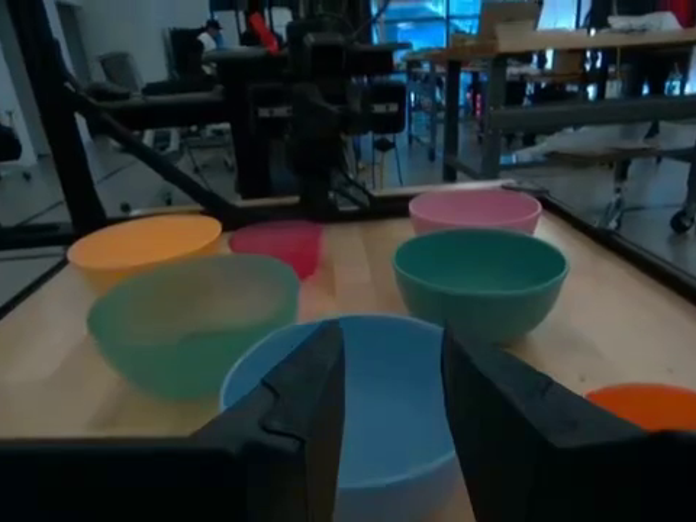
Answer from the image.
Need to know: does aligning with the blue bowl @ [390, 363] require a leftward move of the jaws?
nope
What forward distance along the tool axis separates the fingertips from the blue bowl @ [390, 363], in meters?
Along the gripper's pointing direction, the blue bowl @ [390, 363] lies ahead of the fingertips by 0.182 m.
